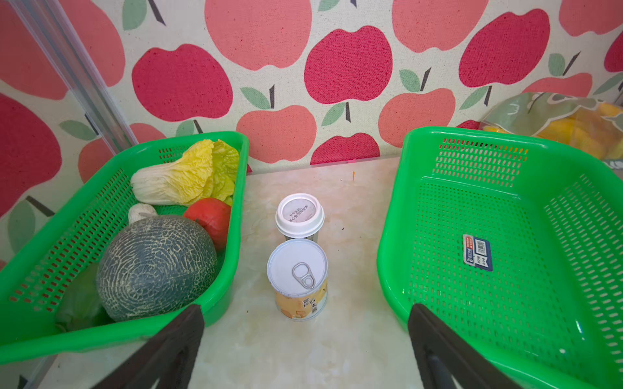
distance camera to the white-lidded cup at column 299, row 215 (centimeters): 31.0
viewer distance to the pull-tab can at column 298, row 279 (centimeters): 25.4
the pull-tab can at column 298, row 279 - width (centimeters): 6.8
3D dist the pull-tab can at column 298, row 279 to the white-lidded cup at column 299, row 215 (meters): 0.085
